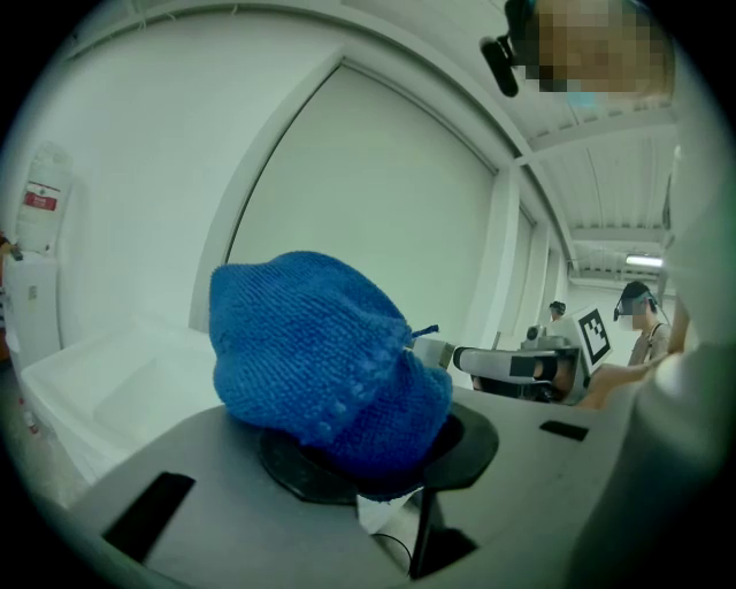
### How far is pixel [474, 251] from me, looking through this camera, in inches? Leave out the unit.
46.8

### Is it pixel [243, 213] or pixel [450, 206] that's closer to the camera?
pixel [243, 213]

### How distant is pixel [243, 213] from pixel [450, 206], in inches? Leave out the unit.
47.7

